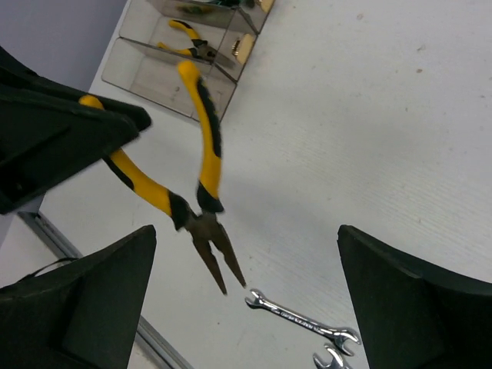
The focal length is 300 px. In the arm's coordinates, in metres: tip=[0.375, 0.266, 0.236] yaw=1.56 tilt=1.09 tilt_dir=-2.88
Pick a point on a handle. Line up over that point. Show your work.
Handle: at (207, 192)
Going straight down, the gripper lands at: (338, 238)
Gap right in the image ≈ -0.039 m
Gap up in the image ≈ 0.027 m
Image right, in the arm's axes = (cos(yaw), sin(yaw)) = (cos(1.56), sin(1.56)) = (0.011, 1.000)
Image up, in the arm's axes = (-sin(yaw), cos(yaw)) = (-1.000, 0.011)
Move = gap right × image right + gap up × image up = -0.039 × (0.011, 1.000) + 0.027 × (-1.000, 0.011) = (-0.027, -0.039) m
Target = tip + move = (0.375, 0.266) + (-0.027, -0.039) = (0.348, 0.227) m
Length of the move = √((-0.027)² + (-0.039)²) = 0.047 m
Lined up before the move (within 0.02 m)? 0.047 ≥ 0.02, so no
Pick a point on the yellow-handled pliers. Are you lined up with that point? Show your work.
Yellow-handled pliers: at (204, 227)
Going straight down, the gripper lands at: (338, 238)
Gap right in the image ≈ -0.052 m
Gap up in the image ≈ 0.005 m
Image right, in the arm's axes = (cos(yaw), sin(yaw)) = (cos(1.56), sin(1.56)) = (0.011, 1.000)
Image up, in the arm's axes = (-sin(yaw), cos(yaw)) = (-1.000, 0.011)
Move = gap right × image right + gap up × image up = -0.052 × (0.011, 1.000) + 0.005 × (-1.000, 0.011) = (-0.006, -0.052) m
Target = tip + move = (0.375, 0.266) + (-0.006, -0.052) = (0.369, 0.214) m
Length of the move = √((-0.006)² + (-0.052)²) = 0.052 m
Lined up (within 0.02 m)? 0.052 ≥ 0.02, so no
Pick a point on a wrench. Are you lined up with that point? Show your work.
Wrench: at (337, 334)
Going straight down, the gripper lands at: (338, 238)
Gap right in the image ≈ -0.008 m
Gap up in the image ≈ -0.112 m
Image right, in the arm's axes = (cos(yaw), sin(yaw)) = (cos(1.56), sin(1.56)) = (0.011, 1.000)
Image up, in the arm's axes = (-sin(yaw), cos(yaw)) = (-1.000, 0.011)
Move = gap right × image right + gap up × image up = -0.008 × (0.011, 1.000) + (-0.112) × (-1.000, 0.011) = (0.112, -0.009) m
Target = tip + move = (0.375, 0.266) + (0.112, -0.009) = (0.487, 0.257) m
Length of the move = √(0.112² + (-0.009)²) = 0.112 m
Lined up (within 0.02 m)? 0.112 ≥ 0.02, so no
